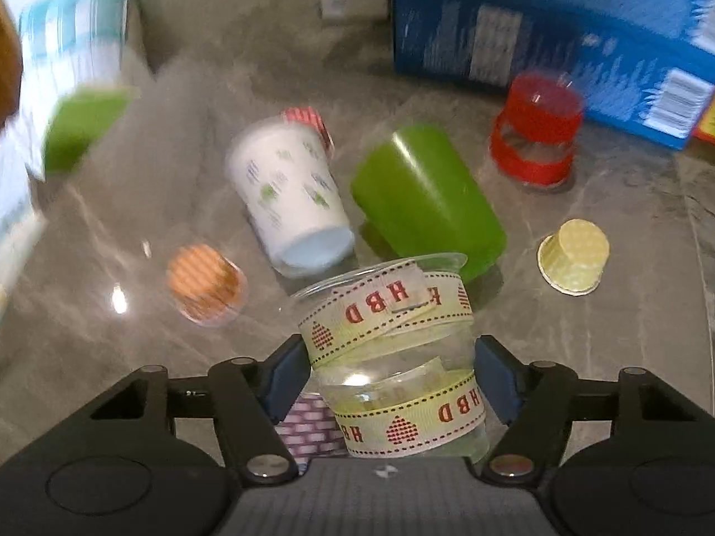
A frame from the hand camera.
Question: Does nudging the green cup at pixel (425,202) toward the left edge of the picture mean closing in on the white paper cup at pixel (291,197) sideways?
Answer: Yes.

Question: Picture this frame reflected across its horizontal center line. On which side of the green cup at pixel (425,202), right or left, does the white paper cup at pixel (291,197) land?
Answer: Left.

